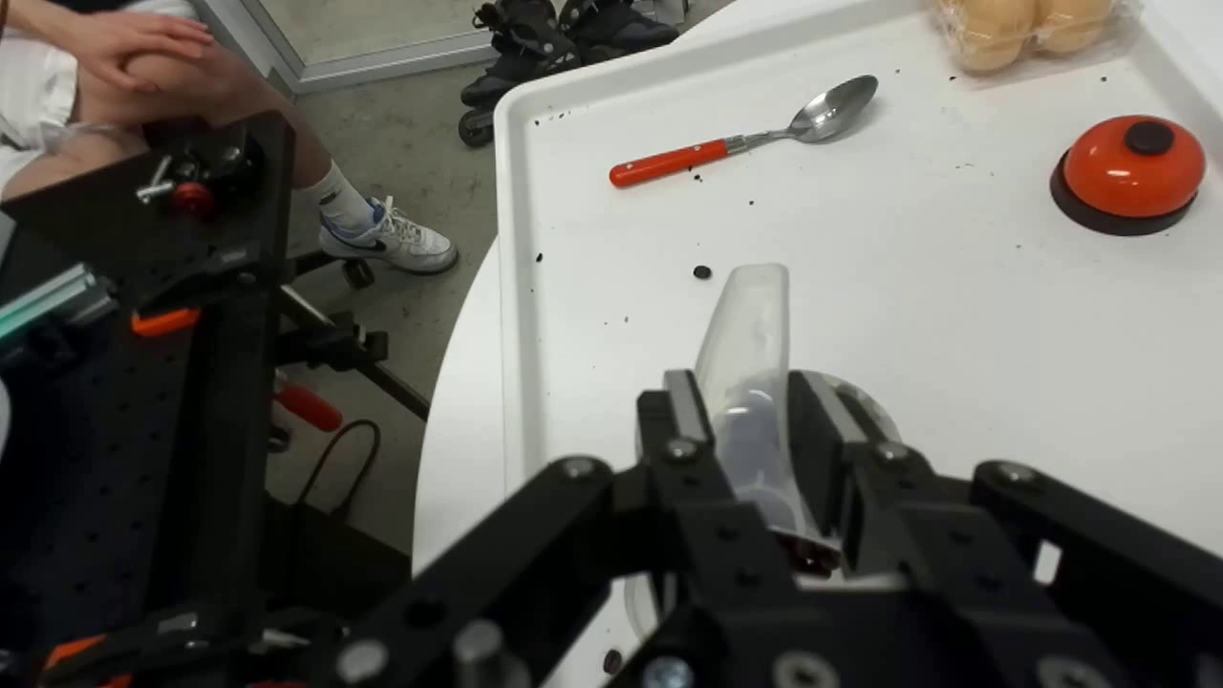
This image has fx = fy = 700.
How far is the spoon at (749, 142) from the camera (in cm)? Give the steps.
True size ≈ 17.8 cm
Edge pixels: (627, 187), (873, 97)
Size in the image = sqrt((873 - 627)^2 + (187 - 97)^2) = 262 px
Depth = focal length * true size / size in the image = 700 * 17.8 / 262 = 47.6 cm
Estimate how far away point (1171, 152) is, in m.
0.381
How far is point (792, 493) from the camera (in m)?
0.155
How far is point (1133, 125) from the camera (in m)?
0.390
